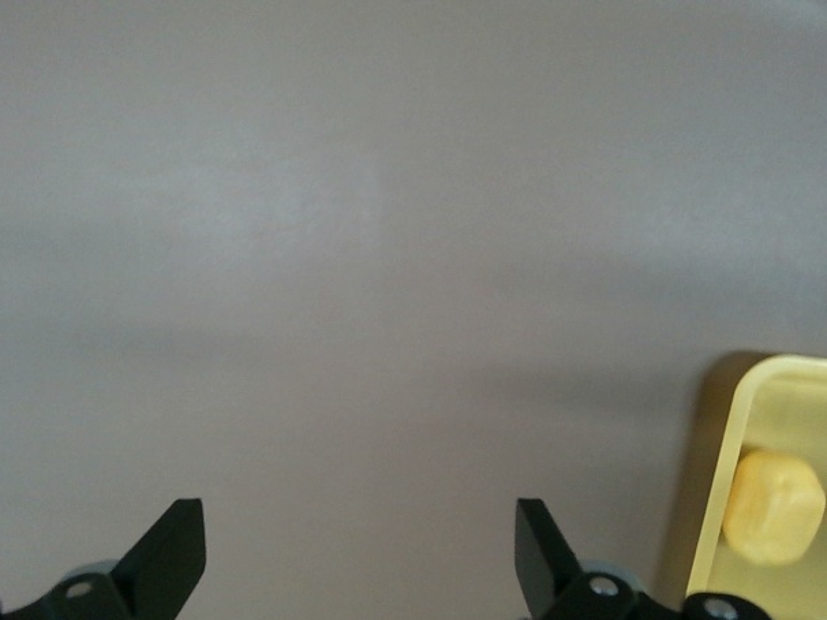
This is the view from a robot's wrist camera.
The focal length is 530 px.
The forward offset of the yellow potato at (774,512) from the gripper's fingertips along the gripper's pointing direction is 24.6cm.
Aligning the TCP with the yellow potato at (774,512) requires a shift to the right.
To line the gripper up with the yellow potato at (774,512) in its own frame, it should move 31.2cm to the right and 10.2cm down.
